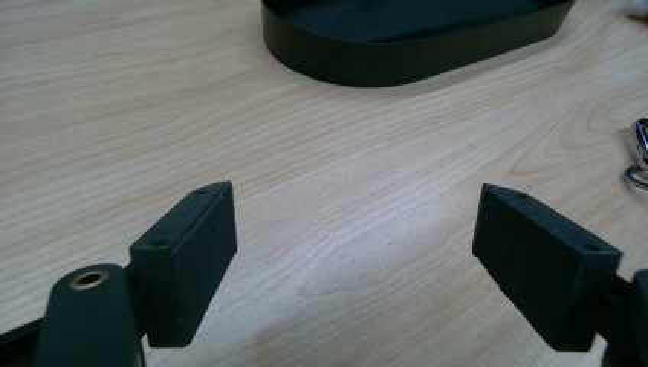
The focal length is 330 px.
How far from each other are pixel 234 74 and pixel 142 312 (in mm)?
192

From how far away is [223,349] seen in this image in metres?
0.116

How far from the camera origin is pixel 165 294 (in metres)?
0.066

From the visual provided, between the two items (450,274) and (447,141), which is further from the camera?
(447,141)

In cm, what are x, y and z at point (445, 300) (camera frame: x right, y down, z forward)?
(4.8, 4.6, 13.1)

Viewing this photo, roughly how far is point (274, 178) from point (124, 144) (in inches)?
3.36

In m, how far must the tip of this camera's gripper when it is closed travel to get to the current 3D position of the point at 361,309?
0.043

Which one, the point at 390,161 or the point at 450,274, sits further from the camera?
the point at 390,161

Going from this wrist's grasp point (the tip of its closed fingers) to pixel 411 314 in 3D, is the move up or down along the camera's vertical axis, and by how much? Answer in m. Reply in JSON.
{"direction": "down", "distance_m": 0.043}

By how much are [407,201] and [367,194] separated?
0.064 ft

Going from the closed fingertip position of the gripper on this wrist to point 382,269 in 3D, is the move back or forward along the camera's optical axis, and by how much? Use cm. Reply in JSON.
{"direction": "forward", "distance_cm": 2.5}

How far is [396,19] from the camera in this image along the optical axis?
11.45 inches

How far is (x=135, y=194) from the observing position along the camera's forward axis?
0.157 meters

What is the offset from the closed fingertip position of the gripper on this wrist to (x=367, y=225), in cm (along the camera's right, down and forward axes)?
(1.0, 1.2, 3.9)

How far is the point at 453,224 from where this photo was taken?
6.09 inches

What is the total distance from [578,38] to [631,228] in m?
0.210

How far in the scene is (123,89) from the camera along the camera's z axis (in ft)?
0.685

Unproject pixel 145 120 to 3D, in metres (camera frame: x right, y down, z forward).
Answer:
(-0.103, -0.037, 0.192)

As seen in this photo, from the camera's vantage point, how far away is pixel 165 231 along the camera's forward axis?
0.070 metres

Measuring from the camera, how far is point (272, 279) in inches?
5.25

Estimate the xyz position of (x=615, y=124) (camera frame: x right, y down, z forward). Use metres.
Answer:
(0.185, -0.038, 0.210)

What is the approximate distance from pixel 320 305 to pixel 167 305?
71mm

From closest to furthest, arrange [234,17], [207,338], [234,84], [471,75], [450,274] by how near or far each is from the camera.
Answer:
[207,338], [450,274], [234,84], [471,75], [234,17]

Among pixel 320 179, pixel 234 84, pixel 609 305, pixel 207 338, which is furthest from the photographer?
pixel 234 84

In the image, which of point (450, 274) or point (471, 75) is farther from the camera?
point (471, 75)

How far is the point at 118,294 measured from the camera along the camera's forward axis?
0.057m

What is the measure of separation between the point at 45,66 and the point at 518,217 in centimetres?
28.7
